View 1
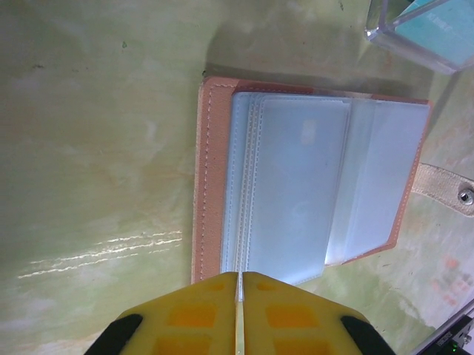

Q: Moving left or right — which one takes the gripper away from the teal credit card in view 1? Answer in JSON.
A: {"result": "left"}
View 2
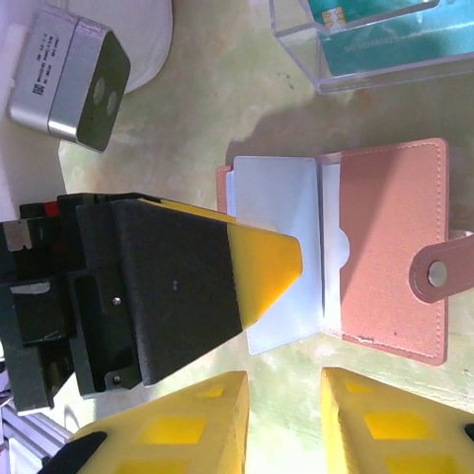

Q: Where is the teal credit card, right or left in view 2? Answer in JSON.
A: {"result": "right"}
